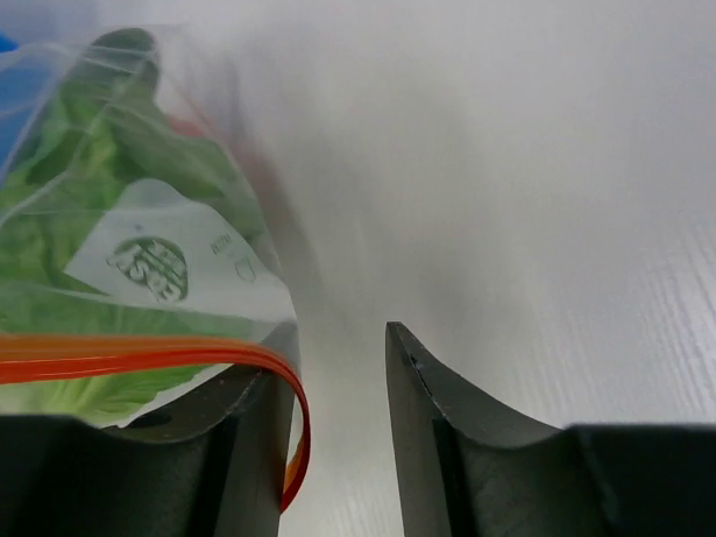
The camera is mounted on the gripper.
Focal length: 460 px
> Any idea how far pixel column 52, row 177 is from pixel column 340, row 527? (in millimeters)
around 222 millimeters
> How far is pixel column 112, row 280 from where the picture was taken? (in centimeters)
around 16.3 centimeters
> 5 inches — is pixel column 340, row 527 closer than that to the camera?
no
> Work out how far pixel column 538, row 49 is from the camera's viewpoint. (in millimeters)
around 225 millimeters
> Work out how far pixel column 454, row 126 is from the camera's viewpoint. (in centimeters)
around 24.0 centimeters
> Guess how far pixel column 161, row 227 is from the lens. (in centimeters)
around 17.9 centimeters
